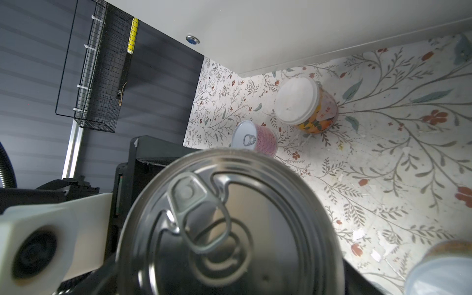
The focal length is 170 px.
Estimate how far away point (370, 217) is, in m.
0.203
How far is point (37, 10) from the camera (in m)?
0.480
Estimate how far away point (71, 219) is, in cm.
9.7
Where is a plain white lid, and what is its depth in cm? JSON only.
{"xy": [299, 93], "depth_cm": 22.8}
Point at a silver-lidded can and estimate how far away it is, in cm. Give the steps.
Position in the image: (228, 228)
Edge pixels: (125, 221), (330, 221)
Span in pixels = 330 - 125 = 205 px
Real span ≈ 7.9 cm
Distance from the camera = focal length * real span / span in pixels = 170 * 7.9 / 205 = 6.6 cm
